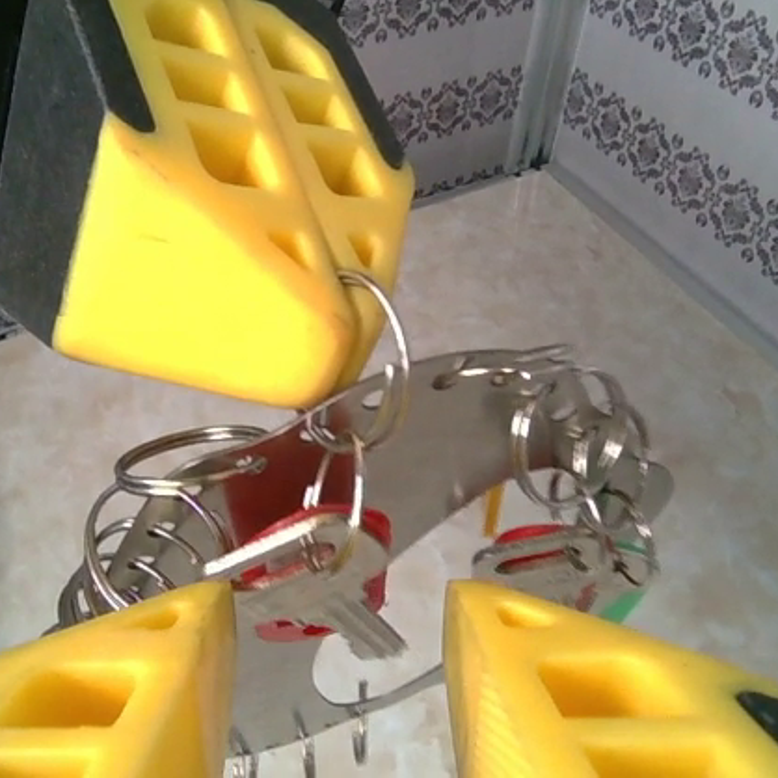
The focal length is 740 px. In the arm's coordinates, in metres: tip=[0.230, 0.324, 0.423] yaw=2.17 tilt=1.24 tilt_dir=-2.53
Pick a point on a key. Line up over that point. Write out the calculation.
Key: at (313, 535)
Spot straight below the gripper: below the image
Error right in the image: about -0.004 m
Error up in the image: about 0.014 m
Image right, in the arm's axes = (cos(yaw), sin(yaw)) = (cos(2.17), sin(2.17)) = (-0.564, 0.826)
Image up, in the arm's axes = (-sin(yaw), cos(yaw)) = (-0.826, -0.564)
Move = error right * image right + error up * image up = -0.004 * (-0.564, 0.826) + 0.014 * (-0.826, -0.564) = (-0.009, -0.011) m
New position = tip + move = (0.230, 0.324) + (-0.009, -0.011) = (0.221, 0.313) m
Length of the move = sqrt((-0.009)^2 + (-0.011)^2) = 0.014 m
Lined up before the move (within 0.02 m)? 0.014 < 0.02, so yes
